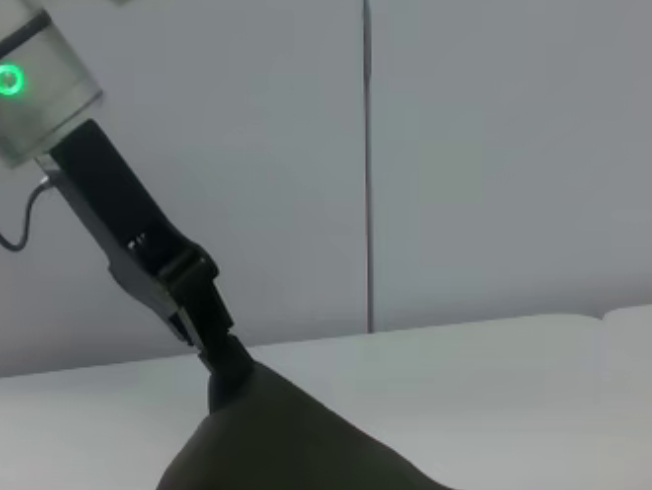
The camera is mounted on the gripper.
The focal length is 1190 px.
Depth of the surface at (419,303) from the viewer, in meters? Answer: About 0.874 meters
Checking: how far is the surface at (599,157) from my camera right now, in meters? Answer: About 0.881 meters
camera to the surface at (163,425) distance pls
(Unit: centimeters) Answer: About 69.9 centimeters
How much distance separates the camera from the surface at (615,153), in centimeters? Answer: About 88.3 centimeters
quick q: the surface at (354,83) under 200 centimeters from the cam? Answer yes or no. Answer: Yes
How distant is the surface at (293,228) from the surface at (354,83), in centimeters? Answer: About 10.9 centimeters
